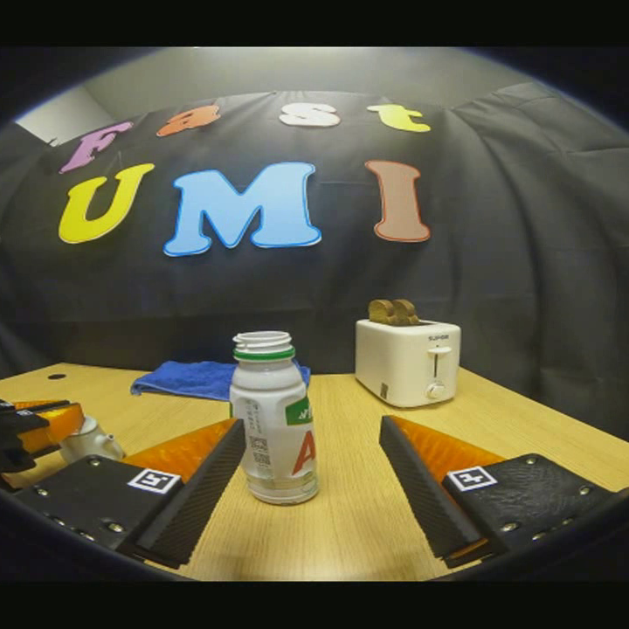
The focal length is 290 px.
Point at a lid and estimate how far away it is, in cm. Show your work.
Pixel: (260, 346)
Edges: (236, 345), (292, 345)
Span in pixels = 292 − 236 = 56 px
True span ≈ 3.5 cm
Distance = focal length × true span / span in pixels = 290 × 3.5 / 56 = 18.1 cm
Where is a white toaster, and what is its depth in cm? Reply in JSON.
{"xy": [408, 355], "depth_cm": 36.9}
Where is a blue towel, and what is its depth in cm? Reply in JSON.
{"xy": [183, 378], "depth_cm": 50.1}
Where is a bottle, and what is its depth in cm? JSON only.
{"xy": [272, 409], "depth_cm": 17.5}
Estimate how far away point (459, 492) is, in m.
0.065
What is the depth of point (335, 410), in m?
0.417
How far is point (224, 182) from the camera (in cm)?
55.9
